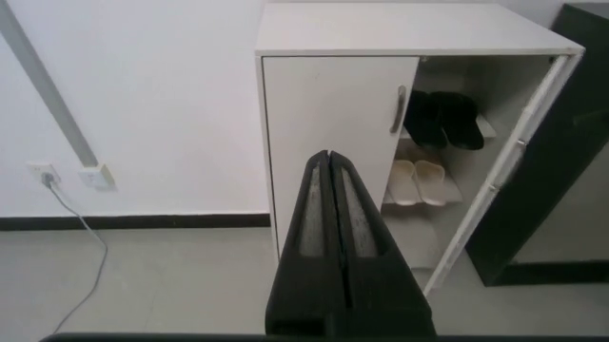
Operator: How far off is point [517, 88] from whoever took this picture? Measure in meters.
Robot: Depth: 0.548 metres.
Operator: Distance between point [114, 268] and point [517, 88] please
Measure in meters.
Robot: Approximately 1.130 metres.
Operator: Looking at this photo, what's the depth of point [490, 22]? Measure in meters.
Robot: About 0.520 metres.
